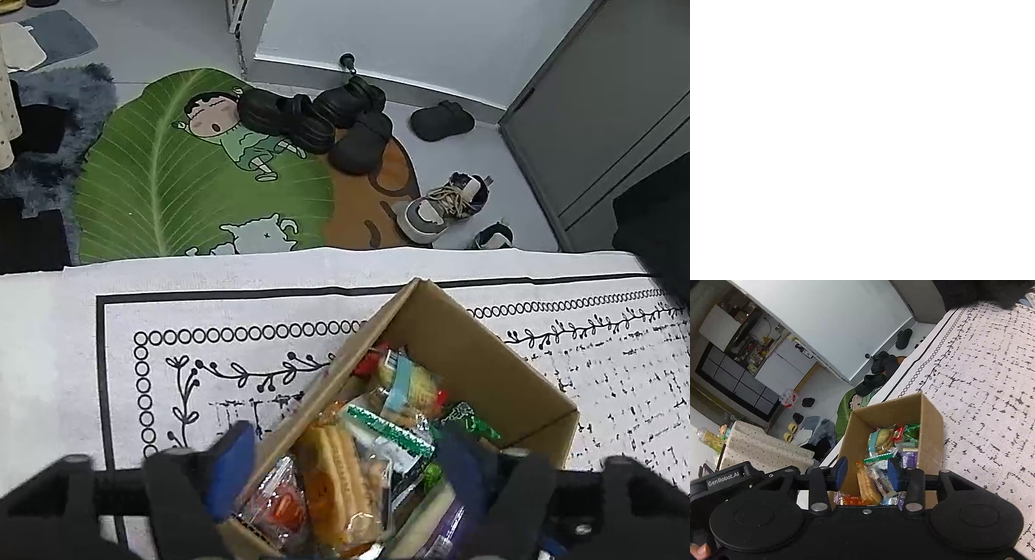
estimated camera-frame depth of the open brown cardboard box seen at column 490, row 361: 32.3 cm
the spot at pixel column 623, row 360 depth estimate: 48.3 cm
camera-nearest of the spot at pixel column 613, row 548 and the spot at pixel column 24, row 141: the spot at pixel column 613, row 548
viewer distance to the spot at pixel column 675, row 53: 95.7 cm
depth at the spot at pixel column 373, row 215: 111.6 cm
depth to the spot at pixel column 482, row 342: 31.9 cm
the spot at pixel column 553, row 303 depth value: 48.7 cm
